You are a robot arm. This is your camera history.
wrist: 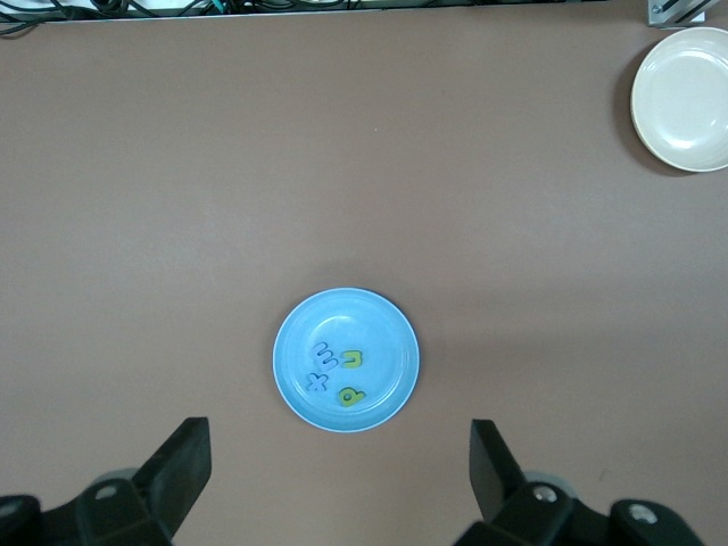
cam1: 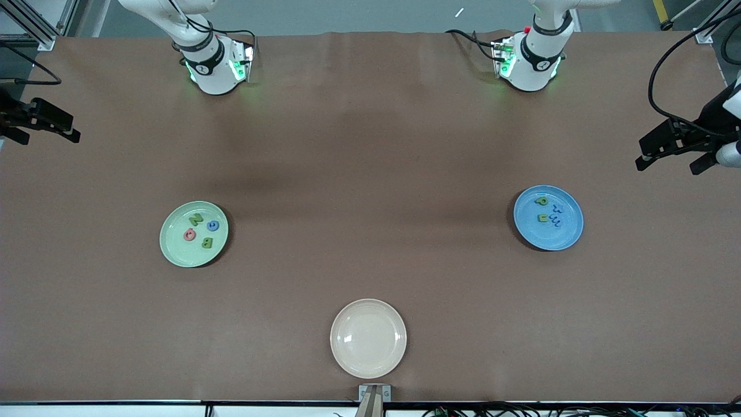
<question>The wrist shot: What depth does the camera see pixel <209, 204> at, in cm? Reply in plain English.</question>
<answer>The distance from the camera to pixel <209, 204> is 61.6 cm.</answer>
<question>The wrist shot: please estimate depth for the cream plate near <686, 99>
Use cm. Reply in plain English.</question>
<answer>From the lens, the cream plate near <686, 99> is about 63.2 cm away.</answer>
